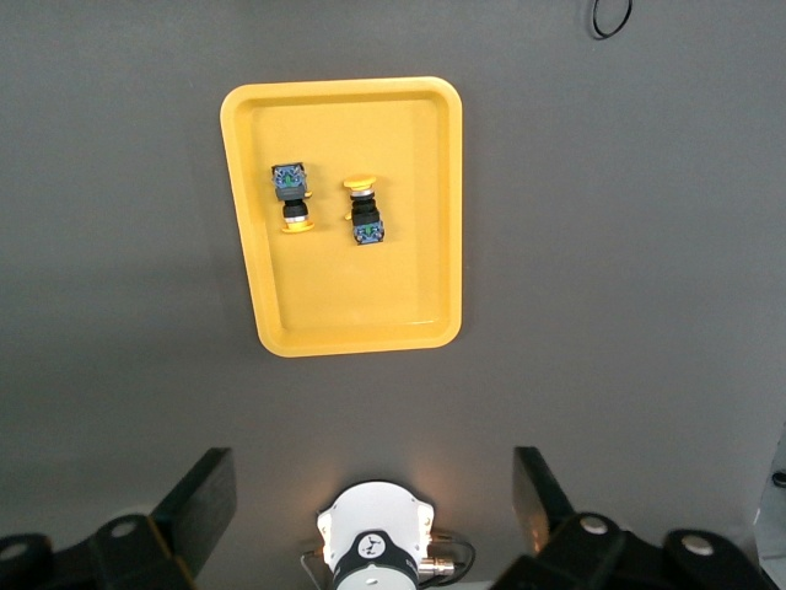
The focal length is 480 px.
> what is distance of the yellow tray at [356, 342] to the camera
63.7 centimeters
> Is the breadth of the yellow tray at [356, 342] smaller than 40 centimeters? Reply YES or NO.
YES
